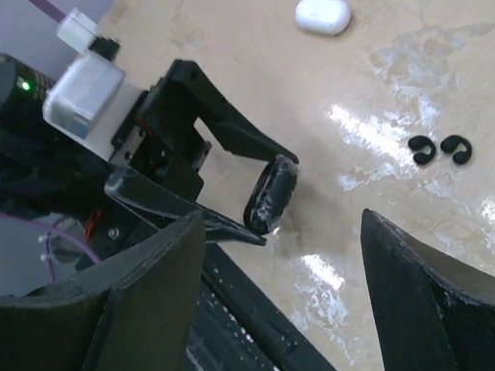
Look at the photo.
Question: Would you mind estimating how wide the held case at (270, 194) is?
Answer: Approx. 30 millimetres

Question: The white closed case at (322, 15) or the held case at (270, 194): which one is farther away from the camera?
Answer: The white closed case

Question: How long is the held case at (270, 194) physically?
Answer: Approx. 65 millimetres

